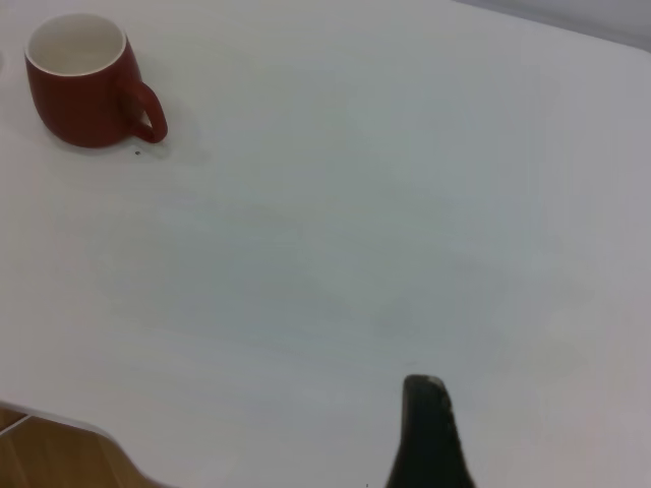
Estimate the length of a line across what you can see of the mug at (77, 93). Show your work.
True span ≈ 9.5 cm
Edge pixels: (38, 113), (137, 64)
Span in pixels = √((137 − 38)² + (113 − 64)²) = 110 px
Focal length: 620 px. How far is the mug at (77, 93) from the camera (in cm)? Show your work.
Depth = focal length × true span ÷ span in pixels = 620 × 9.5 ÷ 110 = 53.5 cm
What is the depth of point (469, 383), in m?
0.485
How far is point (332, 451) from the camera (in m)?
0.450
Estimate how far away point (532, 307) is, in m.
0.525
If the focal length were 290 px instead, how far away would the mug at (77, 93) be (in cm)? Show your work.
Depth = focal length × true span ÷ span in pixels = 290 × 9.5 ÷ 110 = 25.0 cm
